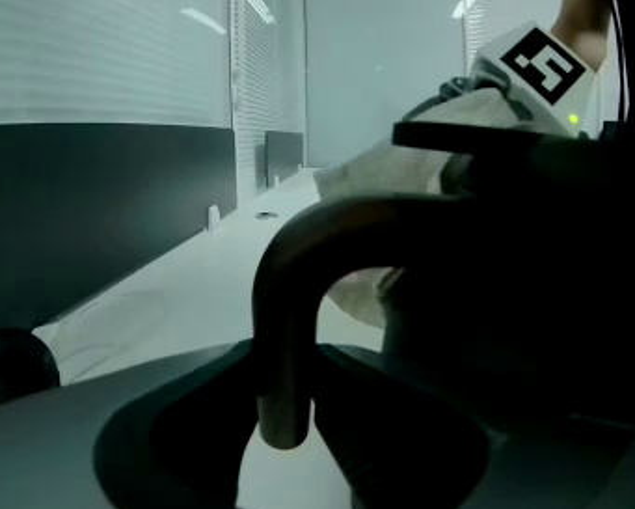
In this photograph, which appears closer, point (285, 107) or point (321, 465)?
point (321, 465)

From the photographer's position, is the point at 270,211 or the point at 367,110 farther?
the point at 367,110

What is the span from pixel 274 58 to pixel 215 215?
900 millimetres

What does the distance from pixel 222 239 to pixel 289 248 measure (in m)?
0.567

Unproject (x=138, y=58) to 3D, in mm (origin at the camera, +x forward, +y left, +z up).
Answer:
(373, 325, 353)

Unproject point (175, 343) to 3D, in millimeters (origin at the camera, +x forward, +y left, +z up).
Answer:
(298, 159, -107)

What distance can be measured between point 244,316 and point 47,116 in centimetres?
38.5

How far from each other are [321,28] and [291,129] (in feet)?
2.868

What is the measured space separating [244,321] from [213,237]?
333 millimetres

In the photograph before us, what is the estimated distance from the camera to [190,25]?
0.484 m

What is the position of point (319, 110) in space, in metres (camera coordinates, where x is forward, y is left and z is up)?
(1.818, -0.029, 1.009)

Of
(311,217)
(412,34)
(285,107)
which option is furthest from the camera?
(412,34)

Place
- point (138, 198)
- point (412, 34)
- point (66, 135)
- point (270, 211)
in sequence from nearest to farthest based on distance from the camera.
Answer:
1. point (66, 135)
2. point (138, 198)
3. point (270, 211)
4. point (412, 34)

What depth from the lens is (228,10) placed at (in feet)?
2.030

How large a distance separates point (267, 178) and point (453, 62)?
5.396 feet

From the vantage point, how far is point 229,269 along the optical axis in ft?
1.566

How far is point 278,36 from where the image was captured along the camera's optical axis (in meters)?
1.112

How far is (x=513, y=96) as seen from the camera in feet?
0.515

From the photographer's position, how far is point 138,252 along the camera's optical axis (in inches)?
17.21

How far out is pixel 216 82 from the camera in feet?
2.124

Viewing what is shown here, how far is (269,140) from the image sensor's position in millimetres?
1024

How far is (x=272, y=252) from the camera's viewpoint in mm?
84

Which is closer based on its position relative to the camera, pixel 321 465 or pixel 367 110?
pixel 321 465
